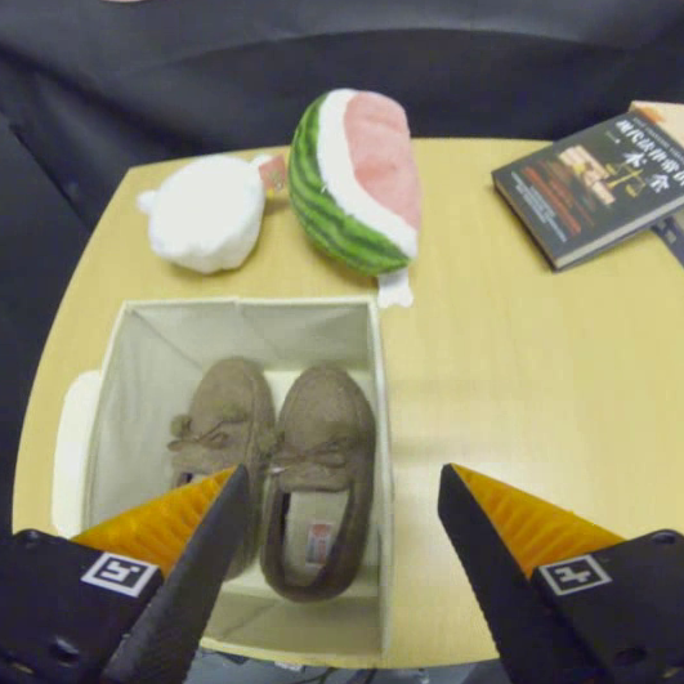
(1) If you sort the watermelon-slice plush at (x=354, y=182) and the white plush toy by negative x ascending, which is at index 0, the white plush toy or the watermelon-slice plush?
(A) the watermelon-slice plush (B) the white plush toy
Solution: A
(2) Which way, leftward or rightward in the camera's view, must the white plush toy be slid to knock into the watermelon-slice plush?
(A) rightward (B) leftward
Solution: A
